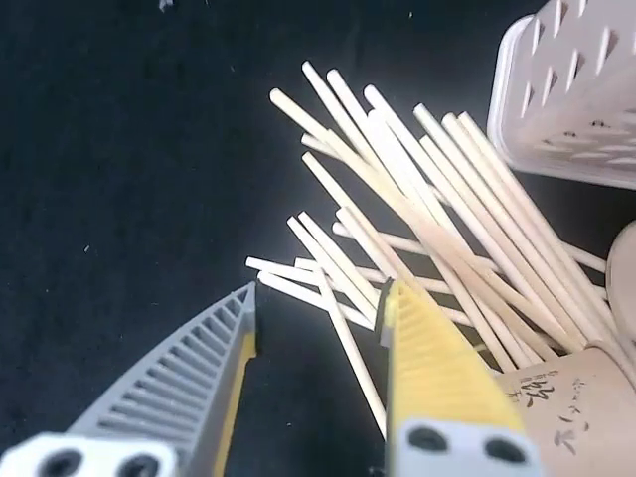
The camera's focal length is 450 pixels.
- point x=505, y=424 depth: 3 inches
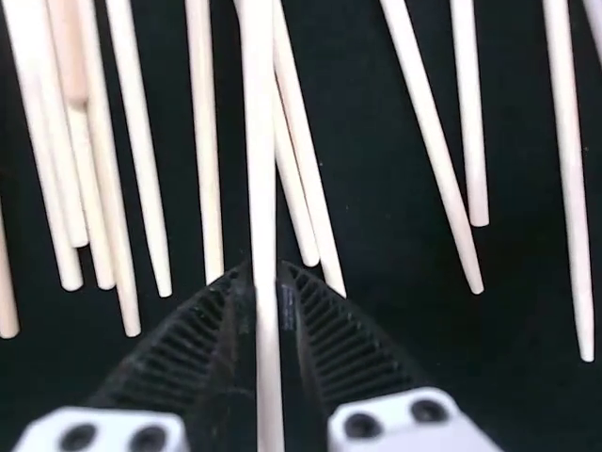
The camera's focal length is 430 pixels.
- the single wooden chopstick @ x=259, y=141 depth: 4 inches
